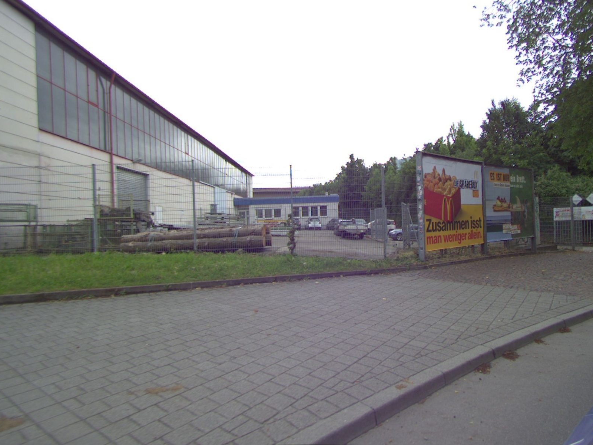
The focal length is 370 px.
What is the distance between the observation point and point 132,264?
318 inches

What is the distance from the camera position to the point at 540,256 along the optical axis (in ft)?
40.5

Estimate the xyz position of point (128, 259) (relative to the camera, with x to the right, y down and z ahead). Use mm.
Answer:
(-3864, 808, 8695)

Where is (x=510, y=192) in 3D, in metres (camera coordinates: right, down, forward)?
(7.79, -1.05, 13.01)

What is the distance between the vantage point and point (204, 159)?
37.1 m

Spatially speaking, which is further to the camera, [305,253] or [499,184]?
[499,184]

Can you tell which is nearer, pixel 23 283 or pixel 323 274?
pixel 23 283

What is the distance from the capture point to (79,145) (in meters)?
17.3

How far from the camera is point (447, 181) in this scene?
10661 mm

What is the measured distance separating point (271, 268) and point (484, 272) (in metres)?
5.27

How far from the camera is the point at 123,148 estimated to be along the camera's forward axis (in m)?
21.4

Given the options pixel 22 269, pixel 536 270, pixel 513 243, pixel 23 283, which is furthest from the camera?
pixel 513 243

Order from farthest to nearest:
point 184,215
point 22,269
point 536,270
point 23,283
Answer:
point 184,215 → point 536,270 → point 22,269 → point 23,283

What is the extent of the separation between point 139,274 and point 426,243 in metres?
7.01

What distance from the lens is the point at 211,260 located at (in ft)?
27.7

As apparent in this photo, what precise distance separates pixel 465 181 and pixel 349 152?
2261 inches

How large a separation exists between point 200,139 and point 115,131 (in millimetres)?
15682

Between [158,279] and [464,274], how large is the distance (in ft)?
21.9

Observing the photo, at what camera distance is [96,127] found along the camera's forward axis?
1888 centimetres

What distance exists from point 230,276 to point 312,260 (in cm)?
209

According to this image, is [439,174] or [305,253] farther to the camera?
[439,174]

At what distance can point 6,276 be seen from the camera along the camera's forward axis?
6.66 meters

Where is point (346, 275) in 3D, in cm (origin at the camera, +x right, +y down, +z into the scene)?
(112, 114, 817)
